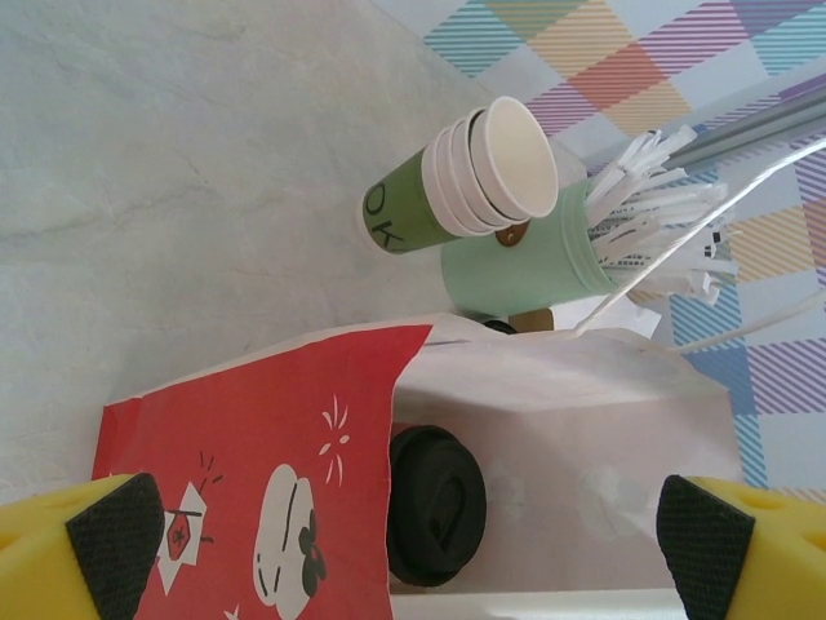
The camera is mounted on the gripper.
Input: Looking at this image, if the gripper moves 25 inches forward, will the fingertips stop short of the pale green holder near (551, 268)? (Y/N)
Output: N.
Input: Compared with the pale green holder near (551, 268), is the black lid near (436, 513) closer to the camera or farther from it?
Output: Closer.
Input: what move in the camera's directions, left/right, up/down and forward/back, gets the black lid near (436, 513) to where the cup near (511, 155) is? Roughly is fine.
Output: Right by 2 inches, then up by 9 inches, then forward by 3 inches.
